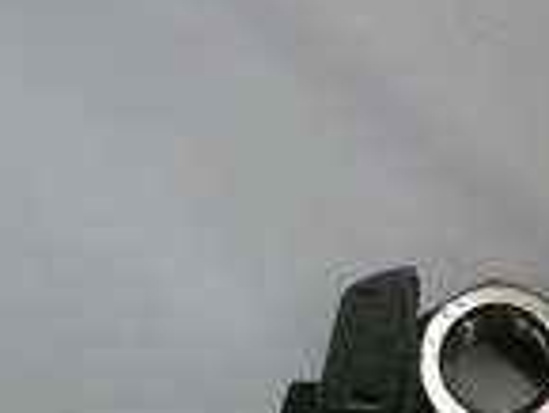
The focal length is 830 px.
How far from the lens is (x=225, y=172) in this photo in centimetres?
12.9

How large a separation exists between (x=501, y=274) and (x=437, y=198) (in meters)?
0.015

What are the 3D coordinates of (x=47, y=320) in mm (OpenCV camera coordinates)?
(-31, 16, 123)

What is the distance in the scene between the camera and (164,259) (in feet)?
0.408

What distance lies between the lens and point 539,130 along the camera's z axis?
0.122 meters

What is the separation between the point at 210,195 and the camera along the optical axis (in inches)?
5.03

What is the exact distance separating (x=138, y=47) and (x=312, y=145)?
3.5cm

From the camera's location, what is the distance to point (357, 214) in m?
0.122

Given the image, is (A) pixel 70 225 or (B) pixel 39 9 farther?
(B) pixel 39 9

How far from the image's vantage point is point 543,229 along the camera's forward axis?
0.377 ft

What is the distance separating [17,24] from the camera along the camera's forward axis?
0.149 metres

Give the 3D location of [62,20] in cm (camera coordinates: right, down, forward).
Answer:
(-3.4, -3.0, 14.8)

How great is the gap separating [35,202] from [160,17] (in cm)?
3.7

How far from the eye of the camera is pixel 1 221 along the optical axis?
132 mm

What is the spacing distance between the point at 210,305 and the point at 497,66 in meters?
0.058

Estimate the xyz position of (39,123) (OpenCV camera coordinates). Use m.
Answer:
(-0.036, -0.013, 0.139)

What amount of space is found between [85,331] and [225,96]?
42 mm

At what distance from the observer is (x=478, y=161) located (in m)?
0.122

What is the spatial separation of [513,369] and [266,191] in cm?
4.8
